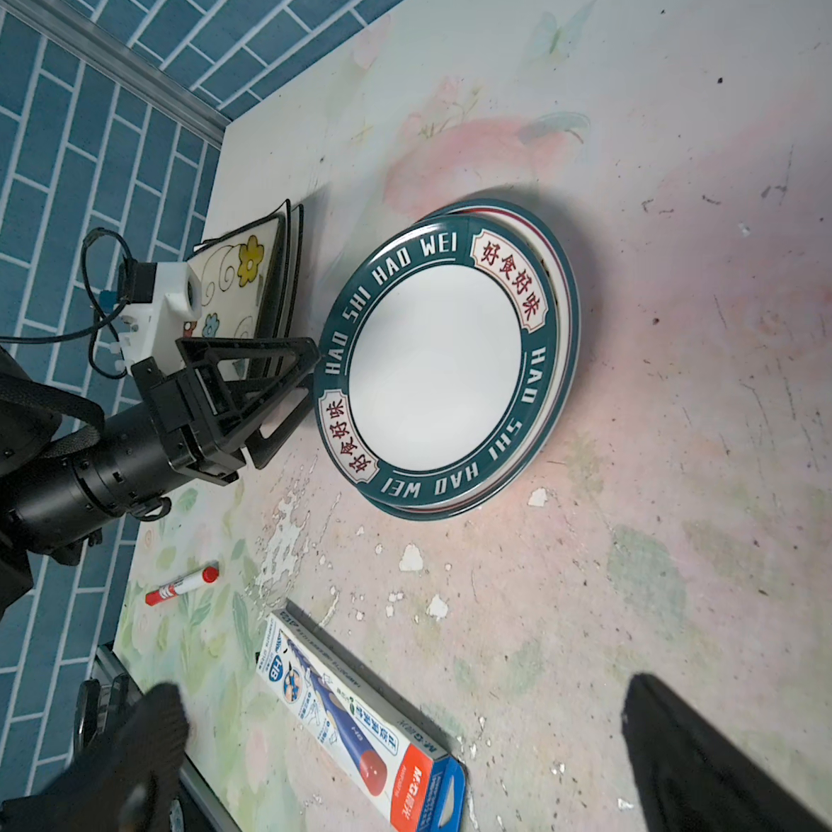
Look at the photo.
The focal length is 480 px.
**How far laterally do the gripper fingers have to travel to be aligned with the teal-rimmed lettered plate at (439, 346) in centimetres? Round it.**
Right 3 centimeters.

**Is the gap between the fingertips and the toothpaste box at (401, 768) smaller than 47 centimeters? Answer yes or no.**
Yes.

**At what distance from the camera does the teal-rimmed lettered plate at (439, 346) appear in centimetres? Round it.**
33 centimeters.

